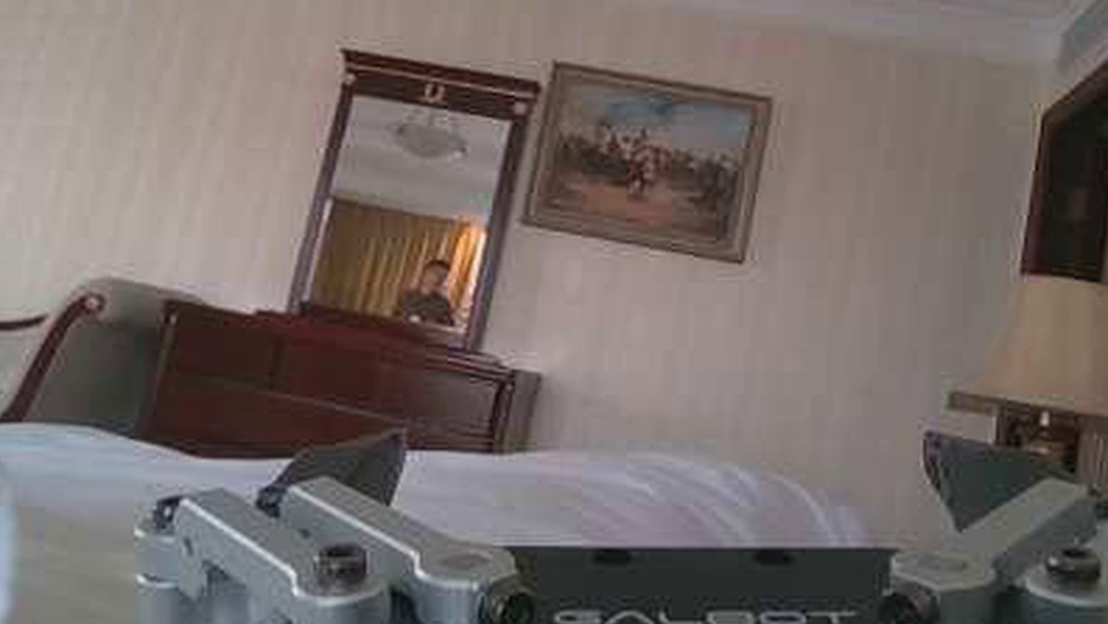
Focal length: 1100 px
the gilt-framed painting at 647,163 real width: 0.80 metres
